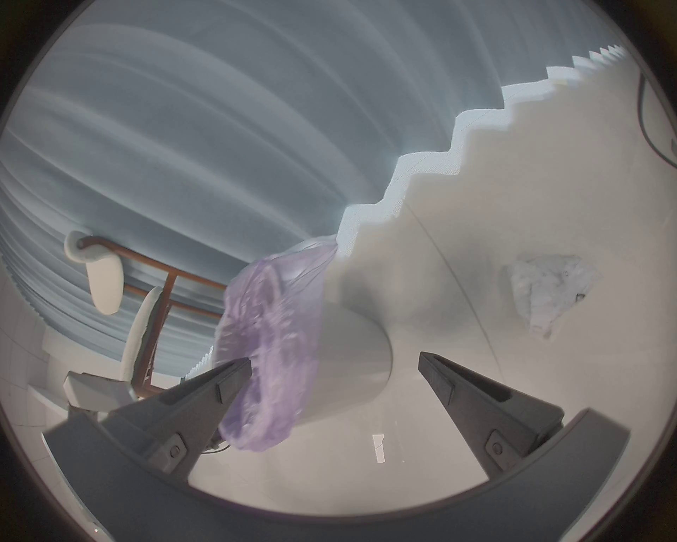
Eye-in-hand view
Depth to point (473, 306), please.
231 millimeters

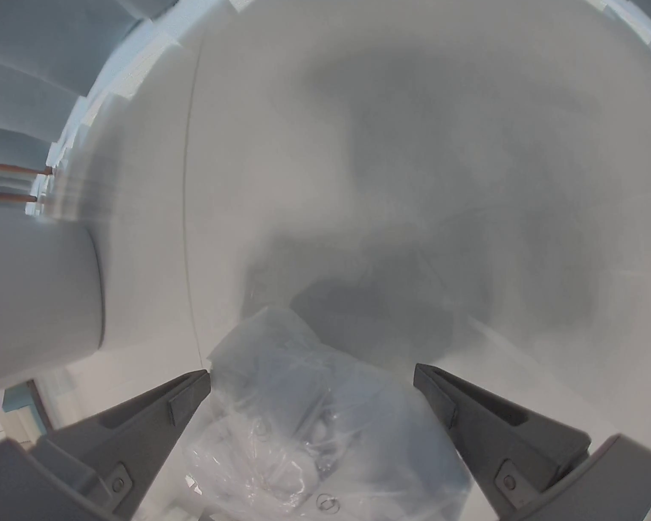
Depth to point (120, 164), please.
176 millimeters

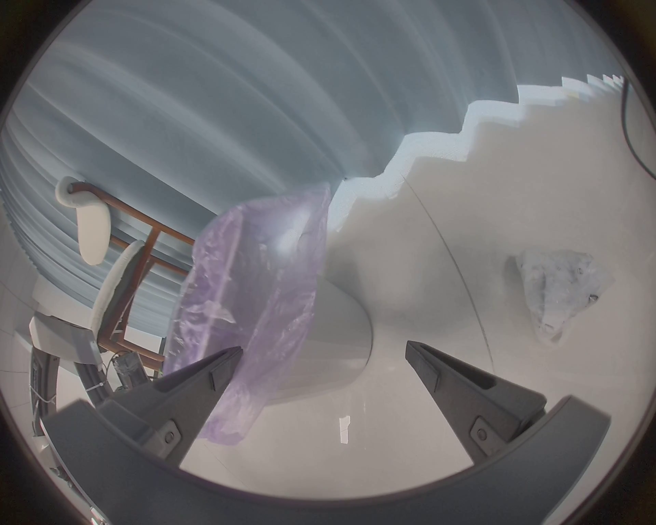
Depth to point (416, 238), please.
281 millimeters

